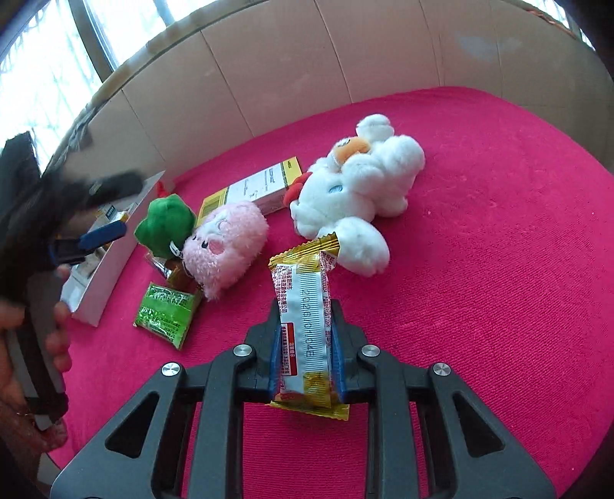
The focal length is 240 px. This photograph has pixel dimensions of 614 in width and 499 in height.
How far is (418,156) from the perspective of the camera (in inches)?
4.52

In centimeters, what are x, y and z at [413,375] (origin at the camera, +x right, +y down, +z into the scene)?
(3.8, 4.3, 6.7)

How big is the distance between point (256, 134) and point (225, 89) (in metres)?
0.108

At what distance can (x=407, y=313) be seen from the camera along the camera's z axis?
0.116 m

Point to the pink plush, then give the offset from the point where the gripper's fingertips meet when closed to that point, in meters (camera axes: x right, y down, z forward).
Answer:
(225, 245), offset (-0.054, -0.040, 0.025)

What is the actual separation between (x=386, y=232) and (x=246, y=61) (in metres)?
0.375

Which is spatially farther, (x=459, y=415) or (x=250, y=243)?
(x=250, y=243)

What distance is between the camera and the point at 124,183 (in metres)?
0.115

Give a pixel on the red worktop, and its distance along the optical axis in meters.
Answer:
(480, 268), 0.113 meters

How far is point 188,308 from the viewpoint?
162 mm

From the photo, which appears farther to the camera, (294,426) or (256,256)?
(256,256)

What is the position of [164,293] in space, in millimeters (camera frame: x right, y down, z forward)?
(-125, 38, 182)

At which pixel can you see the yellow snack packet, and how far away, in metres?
(307, 330), 0.094 metres

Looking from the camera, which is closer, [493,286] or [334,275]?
[493,286]

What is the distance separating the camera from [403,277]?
0.131m

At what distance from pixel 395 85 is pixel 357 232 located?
0.400 meters

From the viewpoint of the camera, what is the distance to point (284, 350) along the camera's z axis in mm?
92

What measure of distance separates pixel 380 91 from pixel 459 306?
0.411 meters

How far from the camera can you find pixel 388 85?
1.113 ft

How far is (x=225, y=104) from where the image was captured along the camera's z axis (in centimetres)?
35.4
